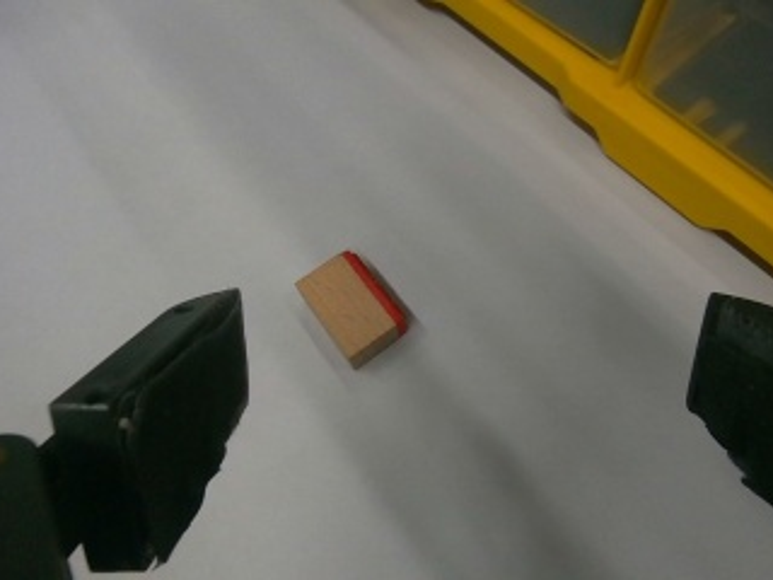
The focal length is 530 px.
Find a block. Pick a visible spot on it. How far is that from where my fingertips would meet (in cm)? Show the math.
Where the fingertips would meet: at (456, 320), depth ≈ 11.2 cm
Block: at (351, 308), depth ≈ 18.2 cm
Forward = object depth - fingertip depth = 18.2 - 11.2 = 7.0 cm
Right of the fingertips ≈ -3.1 cm
Down from the fingertips ≈ 0.0 cm
Total distance = √(forward² + right² + down²) = √(7.0² + (-3.1)² + 0.0²) = 7.7 cm
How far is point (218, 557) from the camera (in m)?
0.16
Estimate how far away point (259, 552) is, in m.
0.17
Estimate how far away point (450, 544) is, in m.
0.16
